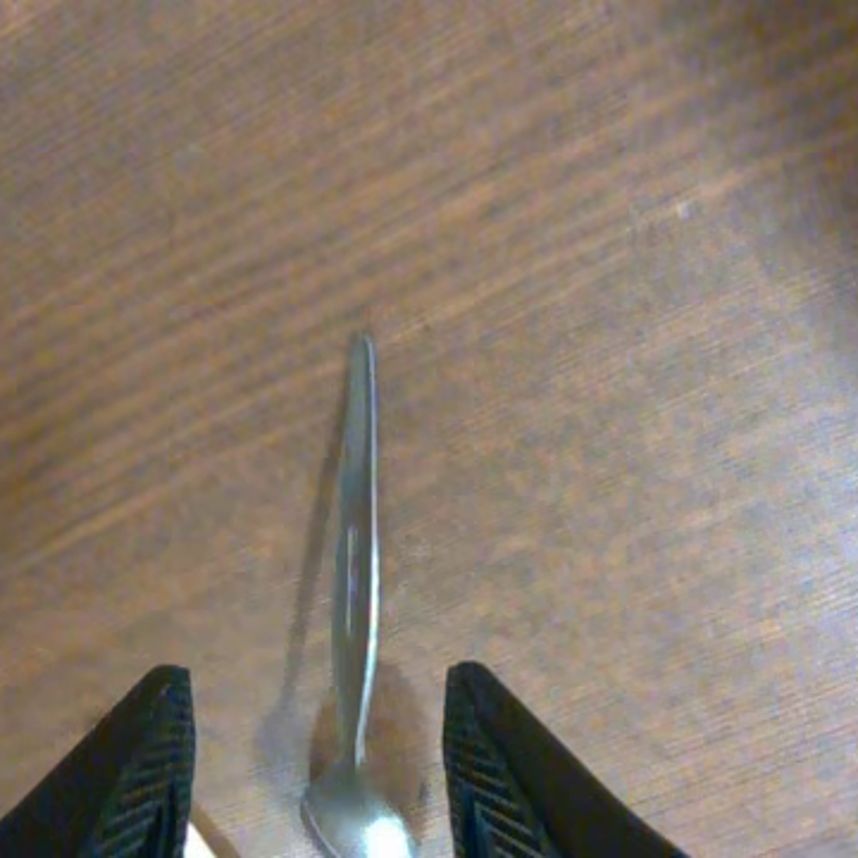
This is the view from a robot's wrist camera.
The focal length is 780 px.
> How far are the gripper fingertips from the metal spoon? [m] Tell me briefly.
That's about 0.101 m.
